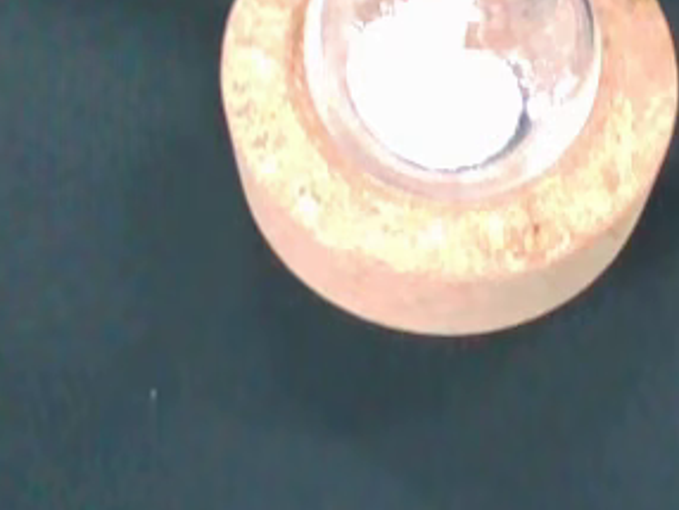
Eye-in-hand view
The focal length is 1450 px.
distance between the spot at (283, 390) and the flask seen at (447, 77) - 65 mm
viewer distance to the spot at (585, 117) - 242 mm
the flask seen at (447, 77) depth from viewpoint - 232 mm
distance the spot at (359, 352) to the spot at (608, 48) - 69 mm
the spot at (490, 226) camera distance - 239 mm
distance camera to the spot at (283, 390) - 259 mm
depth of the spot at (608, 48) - 249 mm
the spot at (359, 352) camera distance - 261 mm
